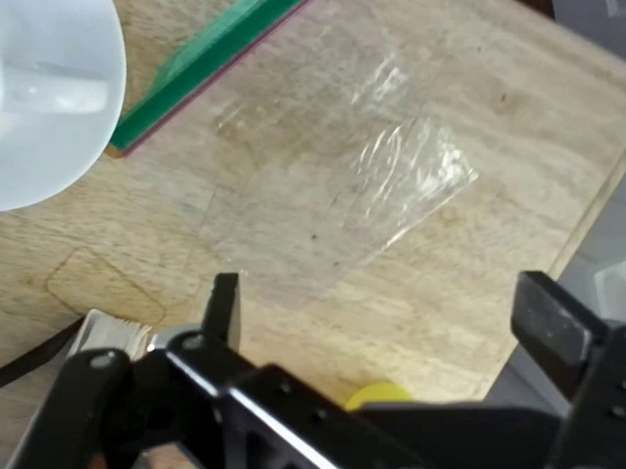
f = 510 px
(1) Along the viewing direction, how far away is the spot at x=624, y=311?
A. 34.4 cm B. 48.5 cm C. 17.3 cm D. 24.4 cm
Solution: B
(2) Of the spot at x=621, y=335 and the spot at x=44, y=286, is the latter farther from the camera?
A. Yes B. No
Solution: A
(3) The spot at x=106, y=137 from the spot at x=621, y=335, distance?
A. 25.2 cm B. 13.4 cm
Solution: A
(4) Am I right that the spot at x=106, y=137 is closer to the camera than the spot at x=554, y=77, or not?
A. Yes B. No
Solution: A
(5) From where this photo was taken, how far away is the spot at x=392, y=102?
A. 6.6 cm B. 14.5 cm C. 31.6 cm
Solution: C
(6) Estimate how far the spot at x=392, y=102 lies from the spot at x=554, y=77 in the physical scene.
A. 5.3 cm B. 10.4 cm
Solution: B
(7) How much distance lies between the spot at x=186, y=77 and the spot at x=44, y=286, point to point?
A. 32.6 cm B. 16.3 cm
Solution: B
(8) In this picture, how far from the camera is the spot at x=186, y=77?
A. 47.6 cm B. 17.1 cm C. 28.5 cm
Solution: C
